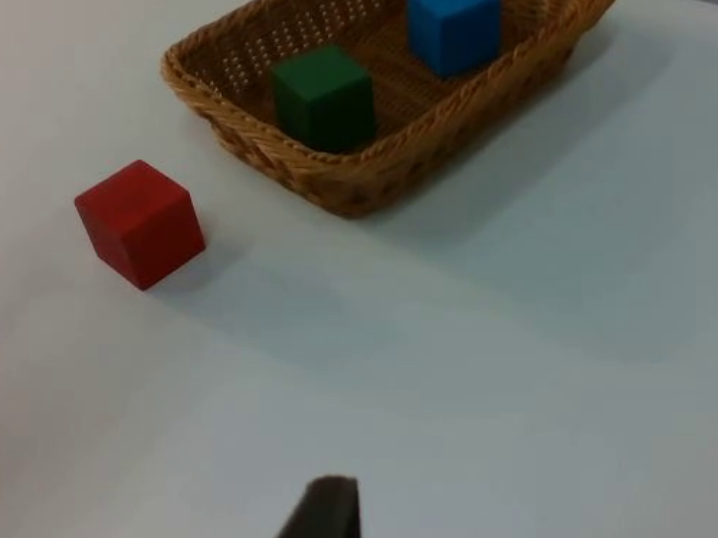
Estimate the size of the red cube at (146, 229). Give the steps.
Physical span: about 6.7 cm
Endpoints: (112, 174), (172, 271)
Apparent span = sqrt((172 - 112)^2 + (271 - 174)^2) = 114 px
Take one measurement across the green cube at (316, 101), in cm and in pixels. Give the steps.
Physical span: about 6.9 cm
Endpoints: (274, 109), (374, 91)
Apparent span = sqrt((374 - 274)^2 + (109 - 91)^2) = 102 px
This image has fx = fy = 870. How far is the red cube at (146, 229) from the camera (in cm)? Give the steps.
Depth = focal length * physical span / apparent span = 870 * 6.7 / 114 = 51.1 cm
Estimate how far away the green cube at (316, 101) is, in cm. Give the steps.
Depth = focal length * physical span / apparent span = 870 * 6.9 / 102 = 58.9 cm
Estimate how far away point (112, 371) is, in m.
0.494
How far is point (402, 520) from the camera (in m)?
0.424
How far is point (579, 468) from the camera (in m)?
0.438
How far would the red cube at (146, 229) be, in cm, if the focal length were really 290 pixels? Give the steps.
Depth = focal length * physical span / apparent span = 290 * 6.7 / 114 = 17.0 cm
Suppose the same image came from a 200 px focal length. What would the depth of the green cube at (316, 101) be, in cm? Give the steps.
Depth = focal length * physical span / apparent span = 200 * 6.9 / 102 = 13.5 cm
